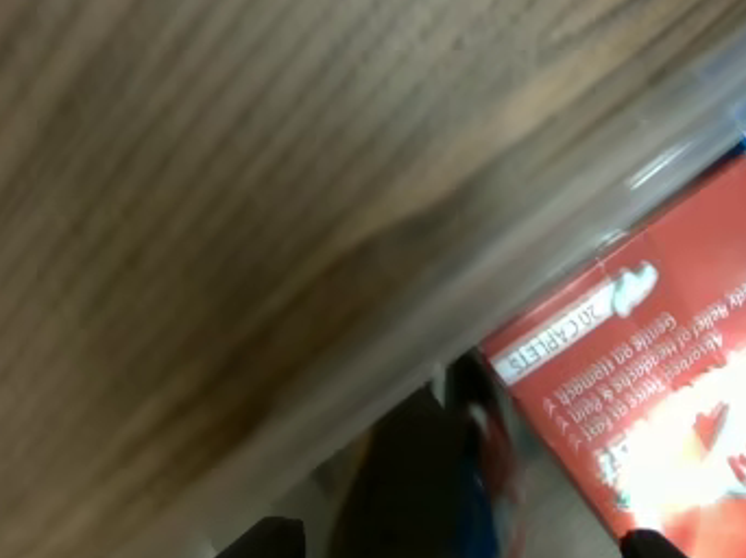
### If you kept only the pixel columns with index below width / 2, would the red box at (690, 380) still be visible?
no

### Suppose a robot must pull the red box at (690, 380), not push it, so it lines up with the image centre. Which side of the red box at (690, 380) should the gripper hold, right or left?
left

